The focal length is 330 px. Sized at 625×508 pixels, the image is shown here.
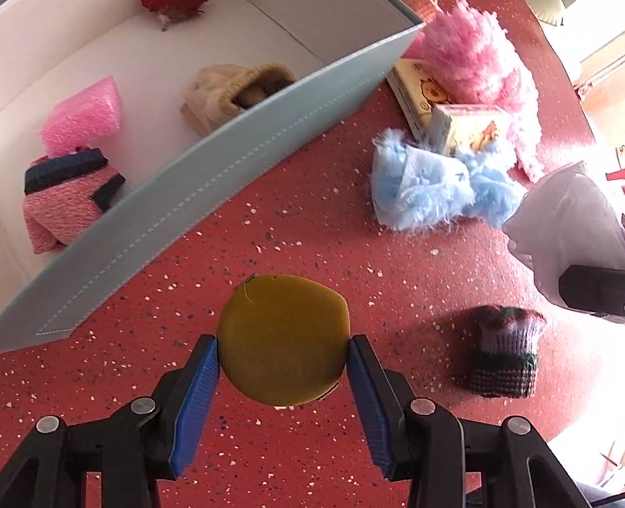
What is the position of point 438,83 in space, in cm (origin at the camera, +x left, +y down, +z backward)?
(-10.9, -14.3, -24.0)

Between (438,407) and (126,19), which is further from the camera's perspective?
(126,19)

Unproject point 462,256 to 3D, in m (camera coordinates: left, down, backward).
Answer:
(-0.123, 0.002, -0.253)

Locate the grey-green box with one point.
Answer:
(194, 207)

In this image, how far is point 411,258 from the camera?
0.788ft

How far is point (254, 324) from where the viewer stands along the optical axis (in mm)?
114

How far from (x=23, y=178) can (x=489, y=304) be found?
0.383 meters

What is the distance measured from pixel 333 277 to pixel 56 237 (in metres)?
0.176

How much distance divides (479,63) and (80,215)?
28.0 cm

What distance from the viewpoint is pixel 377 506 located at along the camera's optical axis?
0.203 m

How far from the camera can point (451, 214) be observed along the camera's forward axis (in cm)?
20.8

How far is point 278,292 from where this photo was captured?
0.118m

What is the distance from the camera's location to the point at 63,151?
0.140m

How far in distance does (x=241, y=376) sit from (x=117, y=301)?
121 millimetres

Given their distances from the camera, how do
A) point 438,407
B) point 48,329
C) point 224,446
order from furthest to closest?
point 224,446 > point 48,329 > point 438,407

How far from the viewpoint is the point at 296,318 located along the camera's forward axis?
0.116 m

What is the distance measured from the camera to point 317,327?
0.116 metres

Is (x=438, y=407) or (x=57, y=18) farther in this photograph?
(x=57, y=18)
